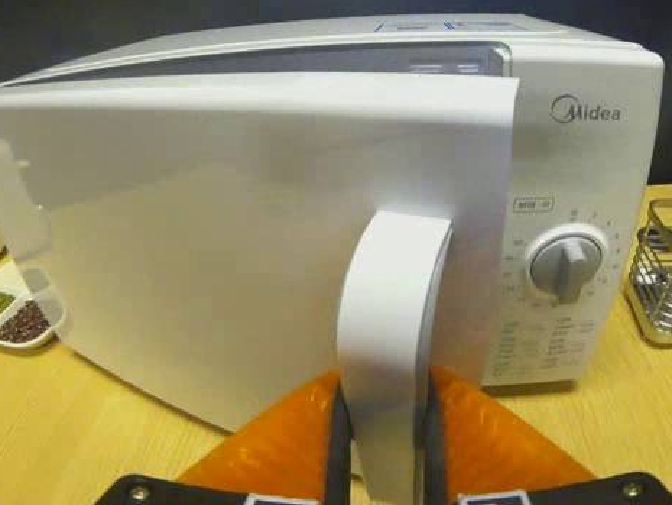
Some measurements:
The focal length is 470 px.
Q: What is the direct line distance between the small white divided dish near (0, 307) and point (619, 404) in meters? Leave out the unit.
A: 0.559
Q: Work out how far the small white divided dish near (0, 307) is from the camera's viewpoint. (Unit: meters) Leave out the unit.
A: 0.407
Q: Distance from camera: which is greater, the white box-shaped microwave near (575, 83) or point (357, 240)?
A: white box-shaped microwave near (575, 83)
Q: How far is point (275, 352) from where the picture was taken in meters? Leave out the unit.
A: 0.176
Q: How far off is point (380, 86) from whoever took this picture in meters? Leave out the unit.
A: 0.107
